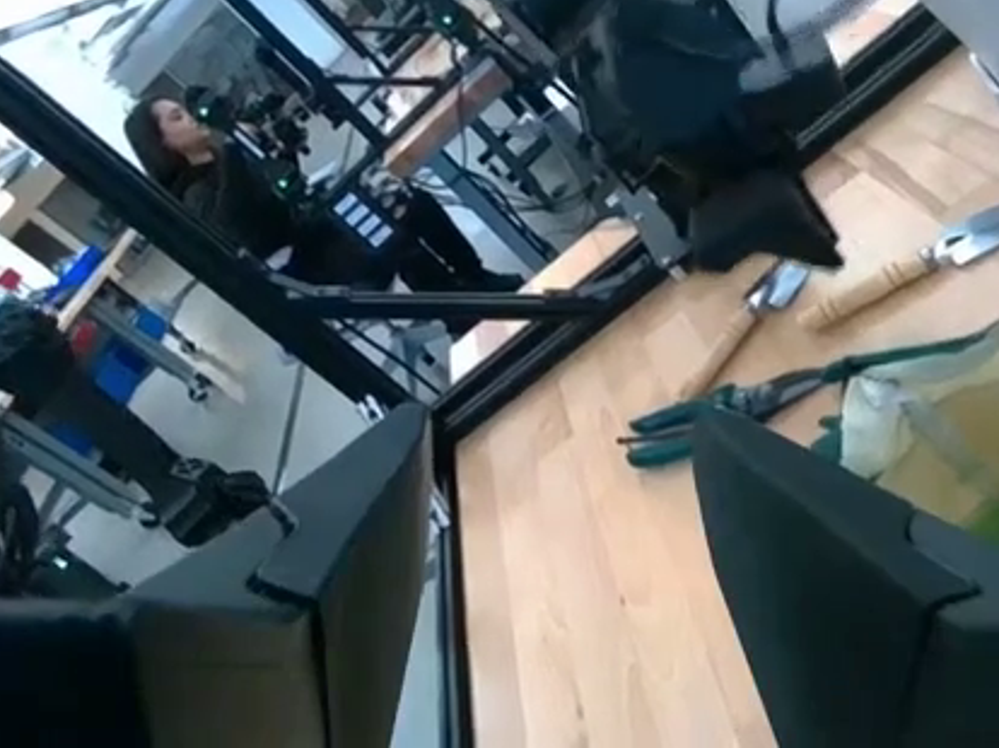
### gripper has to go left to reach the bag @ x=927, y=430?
no

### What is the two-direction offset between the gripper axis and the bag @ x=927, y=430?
Go 16.4 centimeters to the right and 10.2 centimeters down.

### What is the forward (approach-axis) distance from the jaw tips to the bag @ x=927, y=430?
It's 18.4 centimeters.

